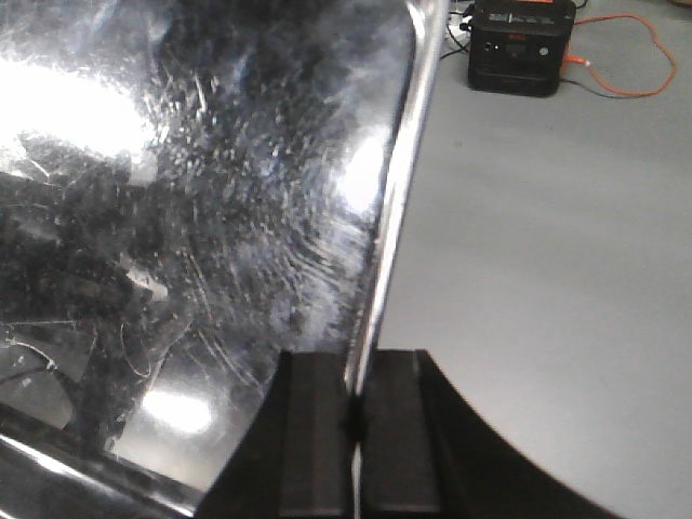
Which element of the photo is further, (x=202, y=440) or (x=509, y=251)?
(x=509, y=251)

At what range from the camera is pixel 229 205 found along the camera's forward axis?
156 millimetres

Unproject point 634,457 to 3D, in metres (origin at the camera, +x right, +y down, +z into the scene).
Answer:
(0.584, 0.437, 1.092)

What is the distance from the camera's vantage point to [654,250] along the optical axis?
4.240ft

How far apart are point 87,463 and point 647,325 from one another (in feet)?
4.257

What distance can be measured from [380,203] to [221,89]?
6.1 cm

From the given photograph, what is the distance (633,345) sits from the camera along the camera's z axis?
1.177m

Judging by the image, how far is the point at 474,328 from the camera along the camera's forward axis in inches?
47.40

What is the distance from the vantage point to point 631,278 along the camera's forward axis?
48.30 inches

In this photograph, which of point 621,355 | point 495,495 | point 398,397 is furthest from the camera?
point 621,355

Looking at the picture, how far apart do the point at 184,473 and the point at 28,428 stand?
0.198ft

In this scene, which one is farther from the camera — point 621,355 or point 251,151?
point 621,355

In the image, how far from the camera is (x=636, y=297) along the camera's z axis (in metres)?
1.232

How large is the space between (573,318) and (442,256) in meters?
0.354

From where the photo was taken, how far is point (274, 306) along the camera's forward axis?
0.150 meters

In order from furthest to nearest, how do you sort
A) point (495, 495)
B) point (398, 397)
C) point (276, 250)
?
point (276, 250)
point (398, 397)
point (495, 495)

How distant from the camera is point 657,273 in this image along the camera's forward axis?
128.1 cm

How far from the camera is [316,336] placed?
0.142 metres

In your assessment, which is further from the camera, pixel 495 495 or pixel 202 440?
pixel 202 440

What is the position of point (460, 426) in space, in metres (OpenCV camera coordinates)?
(0.019, 0.030, 0.087)

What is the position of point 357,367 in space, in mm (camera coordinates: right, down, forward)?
(2, 26, 112)

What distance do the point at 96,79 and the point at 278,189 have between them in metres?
0.076

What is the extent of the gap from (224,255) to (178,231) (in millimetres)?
17
